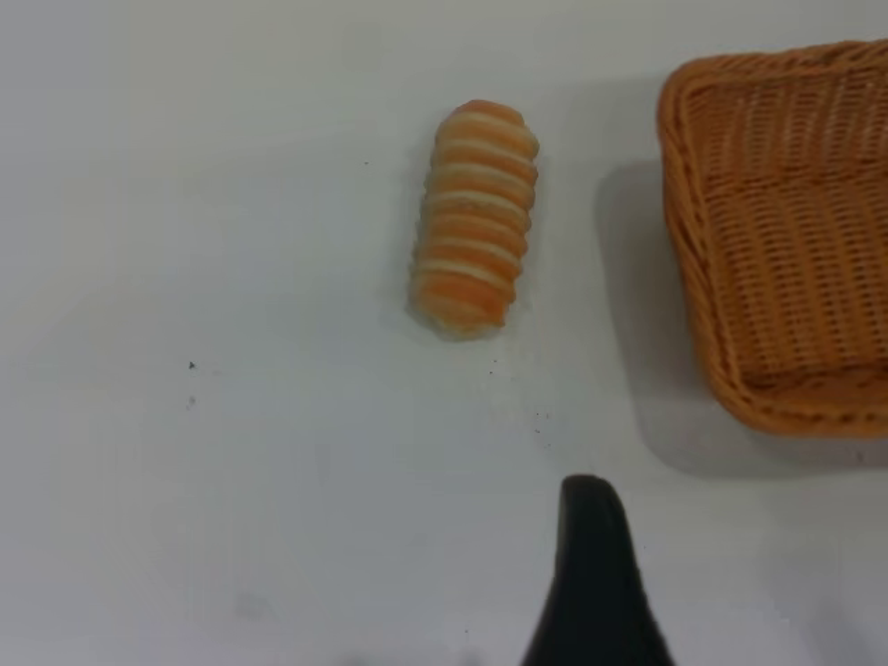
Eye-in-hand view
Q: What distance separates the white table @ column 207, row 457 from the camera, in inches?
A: 17.8 in
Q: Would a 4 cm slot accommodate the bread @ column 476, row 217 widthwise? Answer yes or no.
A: no
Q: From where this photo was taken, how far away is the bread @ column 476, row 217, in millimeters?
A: 476 mm
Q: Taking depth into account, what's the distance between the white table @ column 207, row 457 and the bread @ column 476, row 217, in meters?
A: 0.196 m
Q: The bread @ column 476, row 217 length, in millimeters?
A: 147 mm
